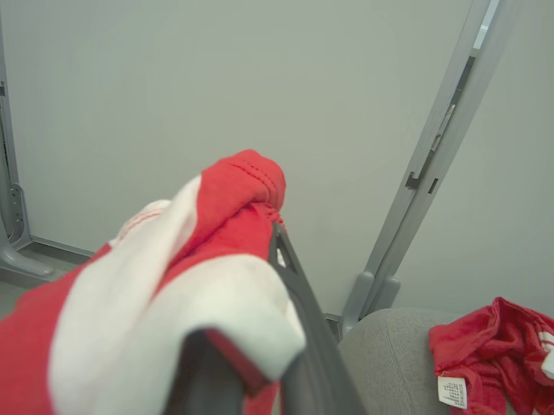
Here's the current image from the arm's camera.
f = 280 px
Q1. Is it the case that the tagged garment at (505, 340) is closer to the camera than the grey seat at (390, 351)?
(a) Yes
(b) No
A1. a

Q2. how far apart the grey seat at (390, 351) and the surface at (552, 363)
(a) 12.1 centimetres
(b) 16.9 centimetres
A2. b

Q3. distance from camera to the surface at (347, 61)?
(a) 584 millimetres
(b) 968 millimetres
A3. a

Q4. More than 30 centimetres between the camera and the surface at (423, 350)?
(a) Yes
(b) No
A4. a

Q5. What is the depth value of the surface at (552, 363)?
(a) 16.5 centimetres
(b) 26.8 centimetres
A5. b

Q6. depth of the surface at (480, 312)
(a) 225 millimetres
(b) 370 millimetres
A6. b

